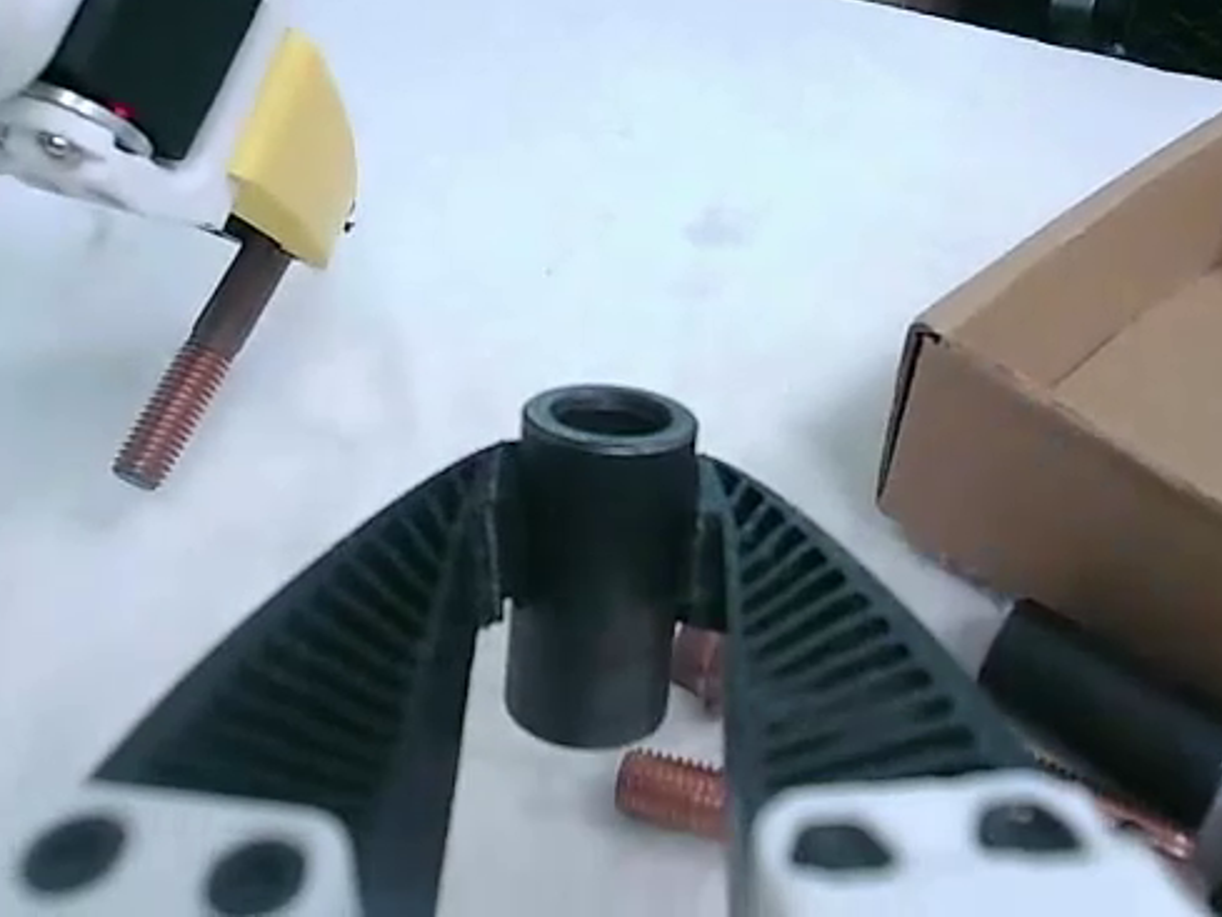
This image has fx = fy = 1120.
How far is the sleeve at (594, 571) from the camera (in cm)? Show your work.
Actual size ≈ 4.1 cm
Opposite edges: (583, 747), (607, 386)
Size in the image = √((607 - 583)² + (747 - 386)²) = 362 px
Distance from the camera = focal length × actual size / size in the image = 1120 × 4.1 / 362 = 12.7 cm
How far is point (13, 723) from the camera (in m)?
0.188
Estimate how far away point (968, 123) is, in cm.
38.8
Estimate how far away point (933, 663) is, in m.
0.095
